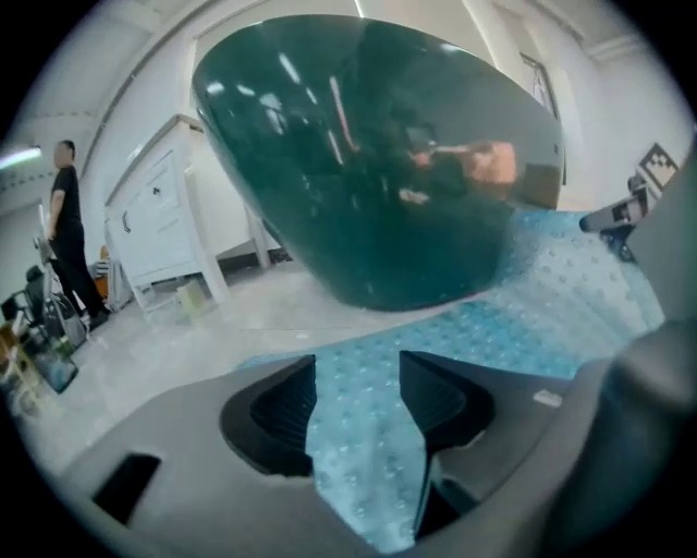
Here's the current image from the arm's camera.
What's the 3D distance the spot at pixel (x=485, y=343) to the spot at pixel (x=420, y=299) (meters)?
0.170 meters
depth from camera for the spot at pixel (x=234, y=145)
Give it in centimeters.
19.5 centimeters
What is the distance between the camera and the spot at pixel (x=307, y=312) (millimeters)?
456 millimeters
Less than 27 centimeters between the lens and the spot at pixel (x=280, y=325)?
no
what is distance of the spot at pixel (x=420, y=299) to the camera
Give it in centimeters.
37.3 centimeters
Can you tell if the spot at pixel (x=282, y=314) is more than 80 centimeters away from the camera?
no
